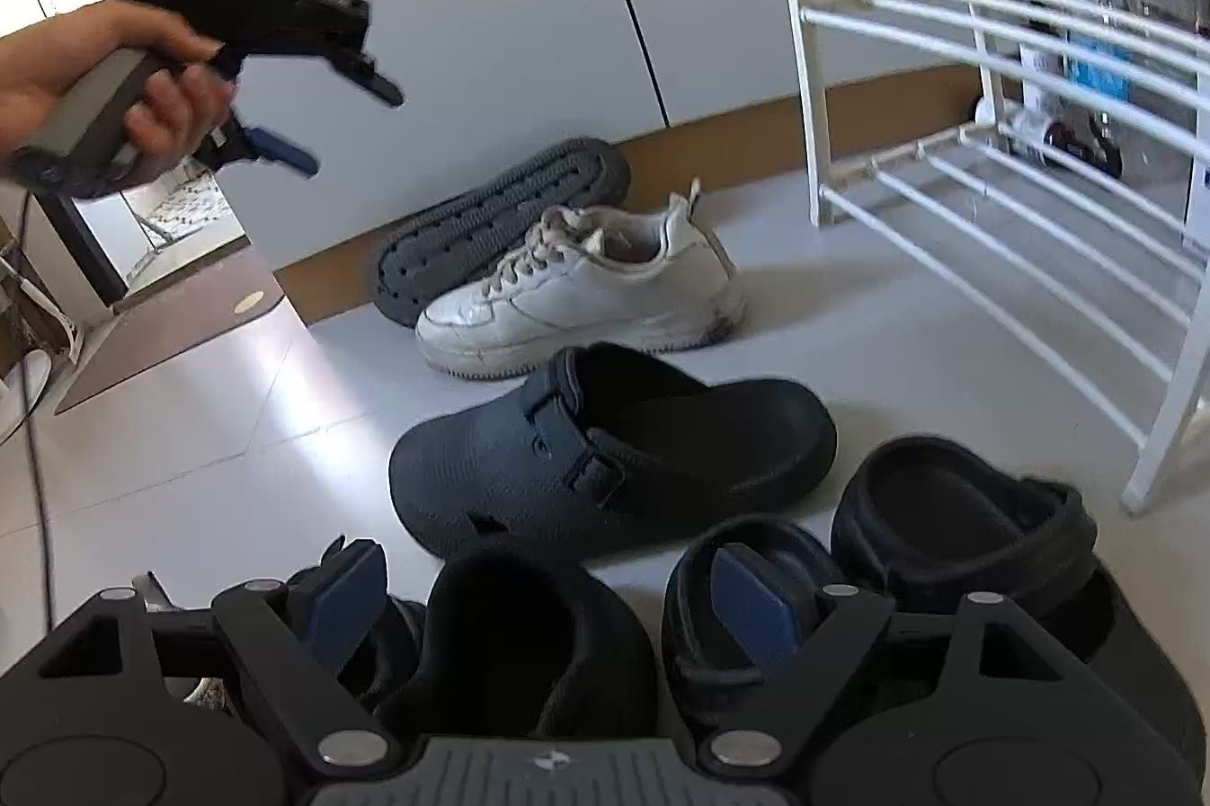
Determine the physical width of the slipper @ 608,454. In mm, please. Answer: ~123 mm.
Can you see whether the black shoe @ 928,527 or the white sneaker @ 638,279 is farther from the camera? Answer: The white sneaker.
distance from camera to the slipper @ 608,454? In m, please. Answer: ~0.359 m.
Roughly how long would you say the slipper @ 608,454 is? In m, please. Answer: ~0.284 m.
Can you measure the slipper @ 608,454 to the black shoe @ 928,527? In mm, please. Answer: ~174 mm.
